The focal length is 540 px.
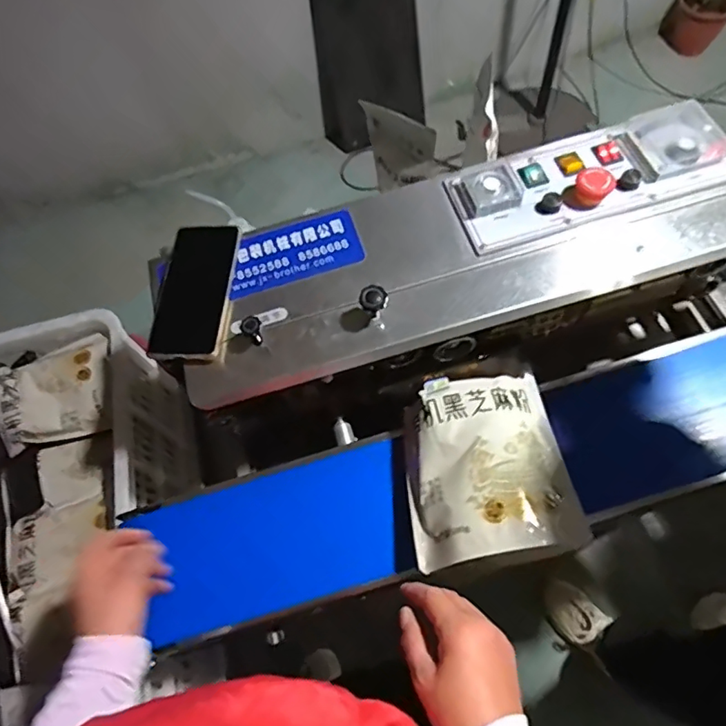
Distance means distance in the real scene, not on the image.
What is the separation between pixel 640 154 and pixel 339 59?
136.1 centimetres

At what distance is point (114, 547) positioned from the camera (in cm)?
50.7

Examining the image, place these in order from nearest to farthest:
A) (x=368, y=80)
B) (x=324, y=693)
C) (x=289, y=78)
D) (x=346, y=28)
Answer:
(x=324, y=693) < (x=346, y=28) < (x=368, y=80) < (x=289, y=78)

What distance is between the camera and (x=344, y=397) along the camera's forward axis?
61.0 centimetres

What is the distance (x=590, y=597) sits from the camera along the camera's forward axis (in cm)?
118.5

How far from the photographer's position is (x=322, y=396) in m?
0.602

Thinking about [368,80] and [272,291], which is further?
[368,80]

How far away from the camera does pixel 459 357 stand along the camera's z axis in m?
0.592

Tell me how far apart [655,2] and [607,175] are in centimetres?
196.8

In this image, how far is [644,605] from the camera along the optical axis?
4.153 ft

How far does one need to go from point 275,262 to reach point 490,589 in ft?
3.237

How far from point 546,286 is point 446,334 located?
11.3cm

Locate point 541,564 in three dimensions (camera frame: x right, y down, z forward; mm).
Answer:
(409, 462, 1231)

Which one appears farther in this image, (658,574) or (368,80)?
(368,80)

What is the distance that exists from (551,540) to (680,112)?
0.475 meters

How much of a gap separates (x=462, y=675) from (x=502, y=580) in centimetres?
94.5

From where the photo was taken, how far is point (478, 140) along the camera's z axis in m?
0.777

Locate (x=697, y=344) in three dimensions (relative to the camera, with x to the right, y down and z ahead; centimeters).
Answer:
(37.0, -2.1, 59.5)

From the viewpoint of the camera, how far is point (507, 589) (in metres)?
1.236

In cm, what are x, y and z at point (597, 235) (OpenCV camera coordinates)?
(23.8, -12.9, 54.6)

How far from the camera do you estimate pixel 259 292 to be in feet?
1.858

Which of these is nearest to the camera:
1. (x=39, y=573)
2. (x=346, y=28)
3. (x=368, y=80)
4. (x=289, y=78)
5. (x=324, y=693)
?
(x=324, y=693)

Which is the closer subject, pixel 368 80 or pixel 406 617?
pixel 406 617
